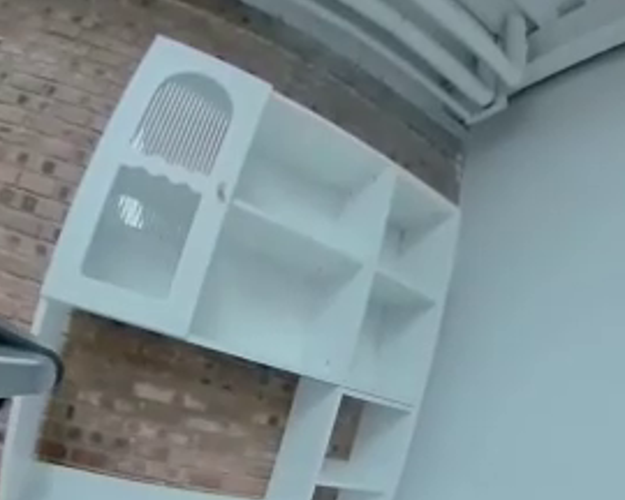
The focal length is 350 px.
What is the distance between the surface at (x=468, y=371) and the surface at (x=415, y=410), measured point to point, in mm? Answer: 355
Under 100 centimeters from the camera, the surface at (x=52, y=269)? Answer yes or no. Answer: Yes.
